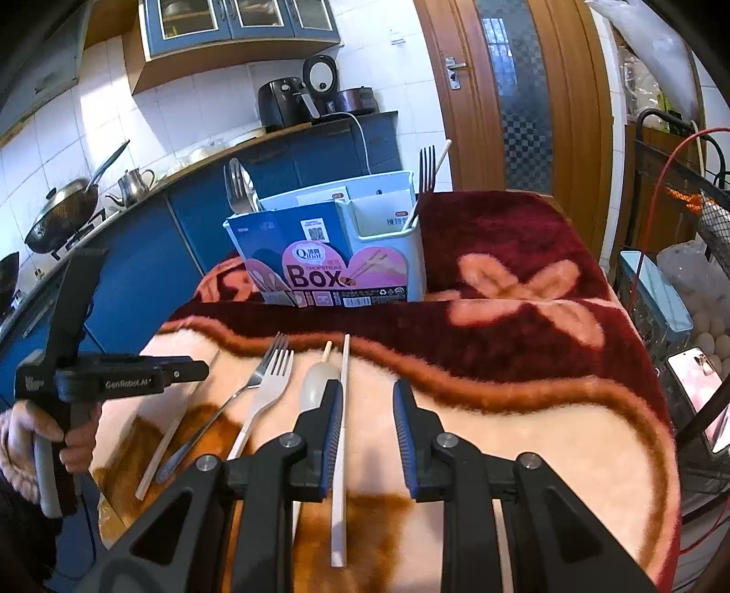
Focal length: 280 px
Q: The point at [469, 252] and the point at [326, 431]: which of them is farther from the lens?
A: The point at [469, 252] is further away.
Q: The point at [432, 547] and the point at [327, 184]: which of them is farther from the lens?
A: The point at [327, 184] is further away.
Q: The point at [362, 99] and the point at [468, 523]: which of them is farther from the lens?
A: The point at [362, 99] is further away.
